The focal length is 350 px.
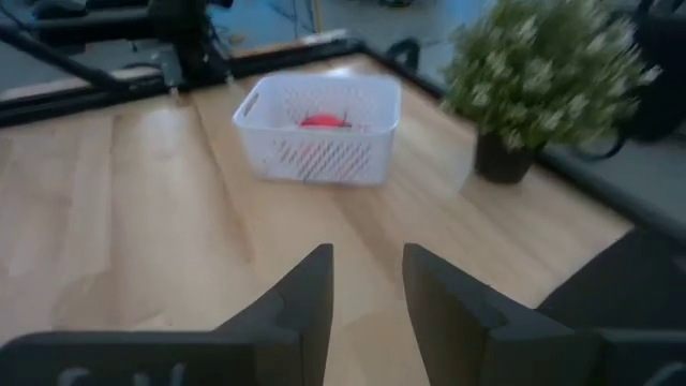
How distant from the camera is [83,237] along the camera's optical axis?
0.39m

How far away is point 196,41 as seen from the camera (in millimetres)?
640

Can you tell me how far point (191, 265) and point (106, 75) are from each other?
1.528 ft

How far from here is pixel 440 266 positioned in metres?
0.09

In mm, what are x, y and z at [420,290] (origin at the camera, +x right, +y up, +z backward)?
(21, -24, -89)

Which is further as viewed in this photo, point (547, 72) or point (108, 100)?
point (108, 100)

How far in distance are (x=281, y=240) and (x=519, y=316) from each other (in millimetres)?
328

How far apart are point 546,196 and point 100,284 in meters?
0.50

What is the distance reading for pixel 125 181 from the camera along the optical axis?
1.514 feet

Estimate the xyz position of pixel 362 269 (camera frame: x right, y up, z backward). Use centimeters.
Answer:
(2.3, -7.3, -34.4)

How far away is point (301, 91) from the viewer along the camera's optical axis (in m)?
0.51

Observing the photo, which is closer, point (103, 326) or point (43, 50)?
point (103, 326)

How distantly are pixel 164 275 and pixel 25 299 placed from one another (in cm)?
12.8

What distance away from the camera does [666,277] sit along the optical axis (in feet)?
0.99

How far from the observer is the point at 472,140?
511mm

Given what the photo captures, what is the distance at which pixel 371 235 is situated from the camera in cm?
37.8

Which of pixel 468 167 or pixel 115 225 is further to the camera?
pixel 468 167

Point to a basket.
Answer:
[316, 128]
